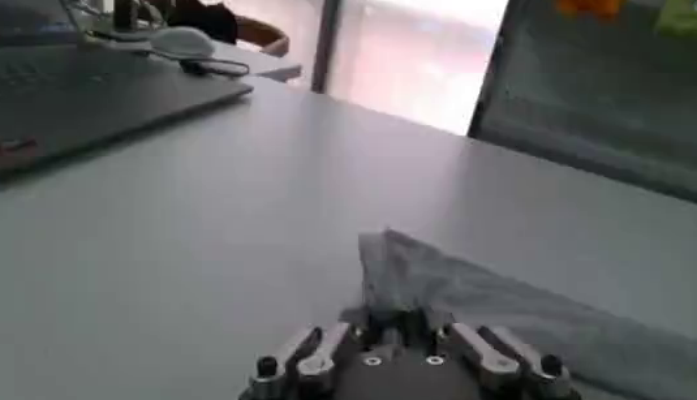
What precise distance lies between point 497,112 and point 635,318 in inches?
38.22

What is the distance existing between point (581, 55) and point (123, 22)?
1233 millimetres

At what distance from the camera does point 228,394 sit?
0.17 metres

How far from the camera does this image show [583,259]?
33.6 cm

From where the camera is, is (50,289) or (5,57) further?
(5,57)

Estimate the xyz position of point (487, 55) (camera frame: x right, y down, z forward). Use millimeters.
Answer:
(513, -530, 1566)

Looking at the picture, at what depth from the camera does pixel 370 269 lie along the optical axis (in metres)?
0.26

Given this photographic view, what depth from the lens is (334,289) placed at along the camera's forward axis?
9.57 inches

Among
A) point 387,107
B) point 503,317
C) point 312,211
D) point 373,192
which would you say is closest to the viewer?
point 503,317

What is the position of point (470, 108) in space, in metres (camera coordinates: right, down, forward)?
(0.473, -0.350, 1.643)

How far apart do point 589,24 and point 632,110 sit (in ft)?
0.97

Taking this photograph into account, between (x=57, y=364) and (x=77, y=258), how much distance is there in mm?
72

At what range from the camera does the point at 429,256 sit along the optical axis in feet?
0.91

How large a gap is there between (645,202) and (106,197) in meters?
0.57

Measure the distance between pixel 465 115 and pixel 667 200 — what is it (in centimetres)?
117.3

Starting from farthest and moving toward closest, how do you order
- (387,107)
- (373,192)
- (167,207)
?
(387,107) > (373,192) > (167,207)

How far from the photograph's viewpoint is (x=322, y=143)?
18.44 inches

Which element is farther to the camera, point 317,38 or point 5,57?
point 317,38

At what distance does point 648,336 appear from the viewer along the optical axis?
0.797ft

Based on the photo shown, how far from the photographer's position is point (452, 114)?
1.69m

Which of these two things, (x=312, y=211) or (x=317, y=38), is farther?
(x=317, y=38)

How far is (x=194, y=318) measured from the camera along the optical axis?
0.20 m

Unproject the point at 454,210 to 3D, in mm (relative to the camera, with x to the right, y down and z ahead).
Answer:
(94, 9, 376)
